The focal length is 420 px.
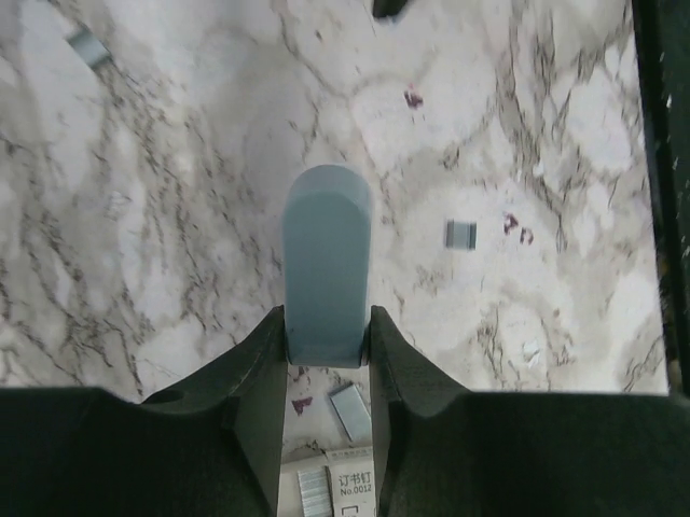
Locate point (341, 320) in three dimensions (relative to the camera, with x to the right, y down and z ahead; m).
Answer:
(-0.002, 0.015, 0.114)

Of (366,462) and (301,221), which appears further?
(366,462)

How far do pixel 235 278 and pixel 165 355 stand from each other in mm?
43

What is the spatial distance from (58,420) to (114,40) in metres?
0.19

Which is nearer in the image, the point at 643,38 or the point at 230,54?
the point at 230,54

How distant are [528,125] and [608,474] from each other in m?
0.22

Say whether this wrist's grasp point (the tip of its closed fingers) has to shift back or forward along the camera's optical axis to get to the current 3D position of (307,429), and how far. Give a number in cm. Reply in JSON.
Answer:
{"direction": "forward", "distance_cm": 4.1}

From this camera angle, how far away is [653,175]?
9.49 inches

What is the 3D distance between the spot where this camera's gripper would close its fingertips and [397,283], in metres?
0.06

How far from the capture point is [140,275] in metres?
0.17

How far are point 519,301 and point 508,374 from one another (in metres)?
0.04

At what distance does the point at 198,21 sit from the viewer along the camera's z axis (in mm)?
181

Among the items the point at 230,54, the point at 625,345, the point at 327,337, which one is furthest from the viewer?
the point at 625,345

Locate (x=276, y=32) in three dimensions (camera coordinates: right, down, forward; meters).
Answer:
(-0.033, -0.104, 0.189)

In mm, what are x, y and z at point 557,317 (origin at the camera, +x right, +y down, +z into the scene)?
(111, 28, 223)

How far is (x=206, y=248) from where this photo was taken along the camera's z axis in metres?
0.18

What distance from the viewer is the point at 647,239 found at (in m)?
0.24

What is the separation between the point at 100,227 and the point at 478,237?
0.17 metres

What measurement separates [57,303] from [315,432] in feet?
0.39

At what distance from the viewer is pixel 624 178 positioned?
23.5cm

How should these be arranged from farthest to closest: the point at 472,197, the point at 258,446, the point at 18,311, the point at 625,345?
the point at 625,345
the point at 472,197
the point at 18,311
the point at 258,446

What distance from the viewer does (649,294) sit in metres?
0.24

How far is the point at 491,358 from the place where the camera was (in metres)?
0.21

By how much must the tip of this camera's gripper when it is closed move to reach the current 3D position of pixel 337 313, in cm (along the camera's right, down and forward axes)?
(0.4, -0.5, -3.7)

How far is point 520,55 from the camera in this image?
0.22 metres

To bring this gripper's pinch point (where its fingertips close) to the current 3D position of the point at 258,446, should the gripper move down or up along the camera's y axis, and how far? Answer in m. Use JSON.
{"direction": "down", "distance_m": 0.017}

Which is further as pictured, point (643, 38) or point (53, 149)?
point (643, 38)
